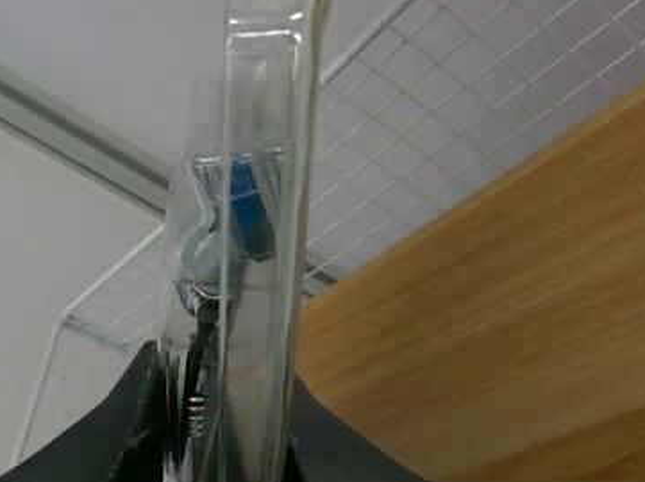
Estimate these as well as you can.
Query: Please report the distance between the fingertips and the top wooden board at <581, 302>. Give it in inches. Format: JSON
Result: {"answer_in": 4.0}
